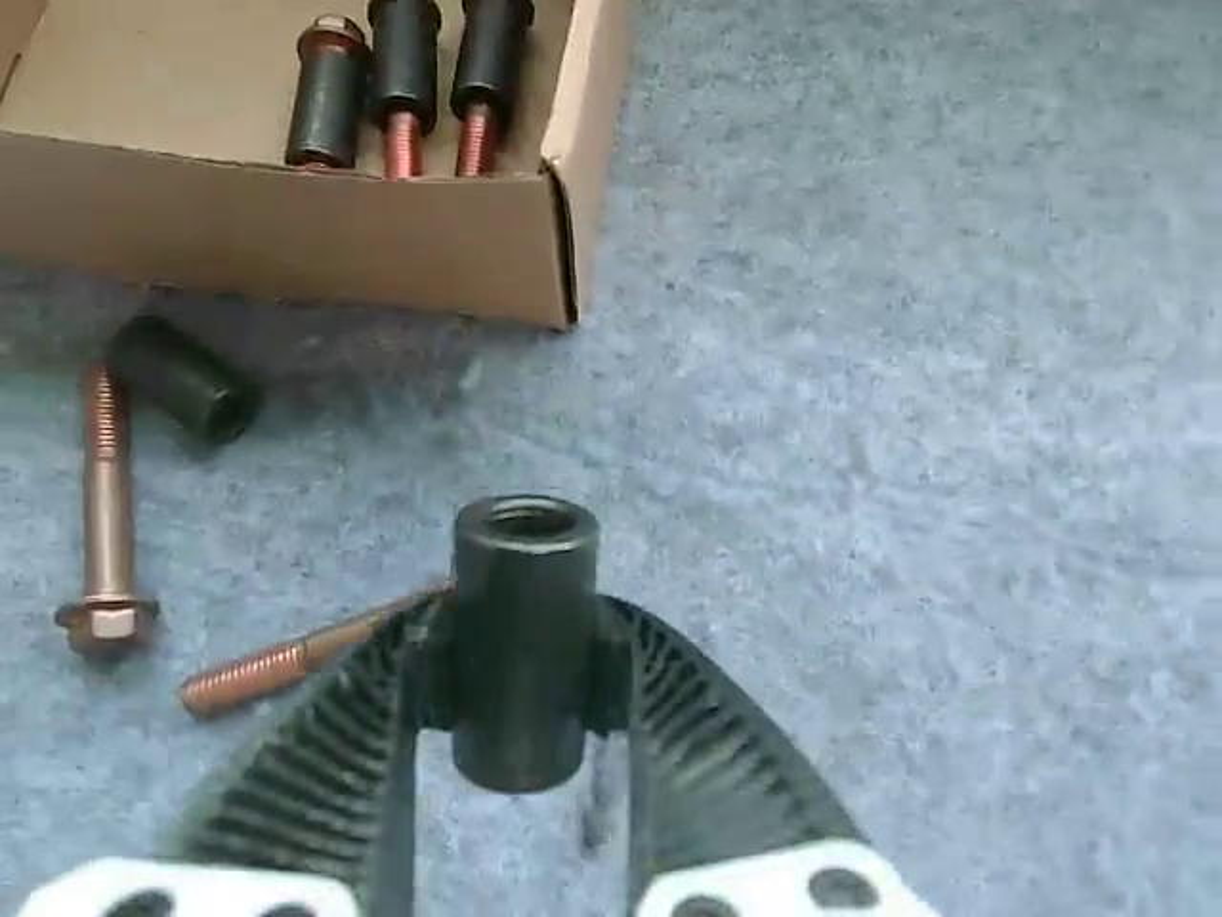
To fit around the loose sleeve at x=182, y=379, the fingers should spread 2 centimeters.
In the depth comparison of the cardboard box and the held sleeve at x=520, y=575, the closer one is the held sleeve.
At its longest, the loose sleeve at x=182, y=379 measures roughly 4 centimeters.
